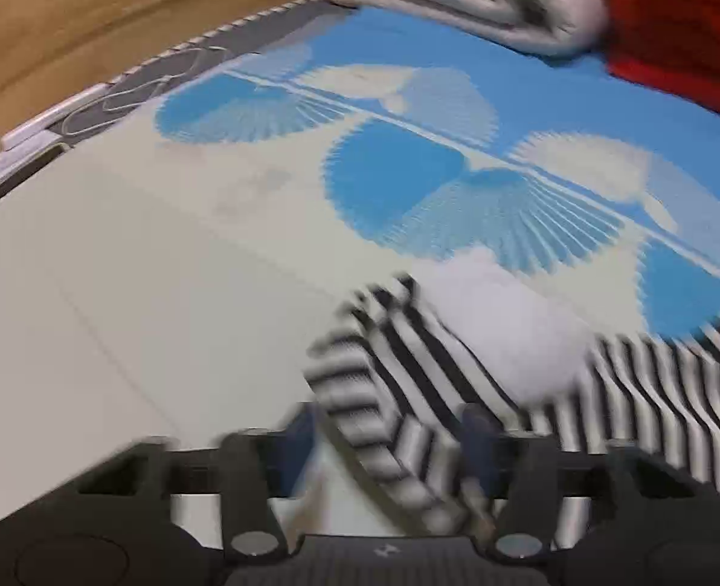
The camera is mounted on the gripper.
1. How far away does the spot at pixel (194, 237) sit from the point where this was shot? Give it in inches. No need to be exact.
Around 13 inches.
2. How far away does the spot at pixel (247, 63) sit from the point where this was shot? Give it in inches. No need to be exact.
Around 21 inches.
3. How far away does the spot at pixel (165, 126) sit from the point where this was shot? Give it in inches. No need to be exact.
Around 17 inches.
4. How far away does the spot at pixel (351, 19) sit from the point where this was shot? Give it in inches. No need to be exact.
Around 25 inches.
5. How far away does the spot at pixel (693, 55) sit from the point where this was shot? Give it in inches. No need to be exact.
Around 19 inches.
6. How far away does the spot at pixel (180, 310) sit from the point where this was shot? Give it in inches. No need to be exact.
Around 11 inches.
